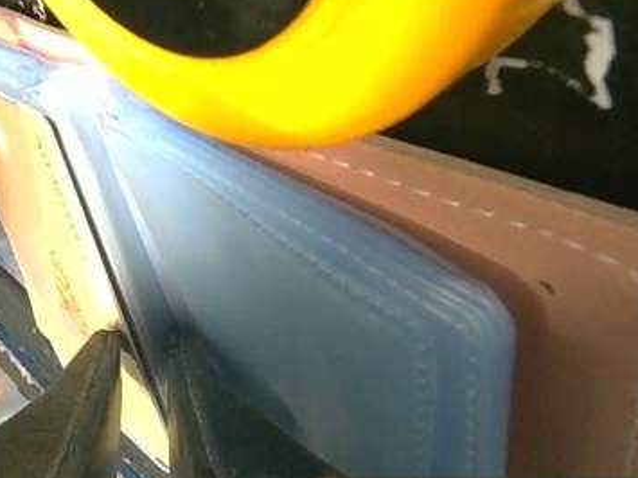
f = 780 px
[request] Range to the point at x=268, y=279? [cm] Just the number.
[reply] 10.3
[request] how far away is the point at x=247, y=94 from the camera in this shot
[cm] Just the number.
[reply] 5.3
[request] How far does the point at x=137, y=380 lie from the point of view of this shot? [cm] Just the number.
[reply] 15.1
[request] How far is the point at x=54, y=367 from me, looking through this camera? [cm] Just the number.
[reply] 30.6
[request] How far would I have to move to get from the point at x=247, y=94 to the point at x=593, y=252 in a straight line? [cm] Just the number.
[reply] 3.2
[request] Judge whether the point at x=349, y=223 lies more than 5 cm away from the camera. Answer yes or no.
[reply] Yes
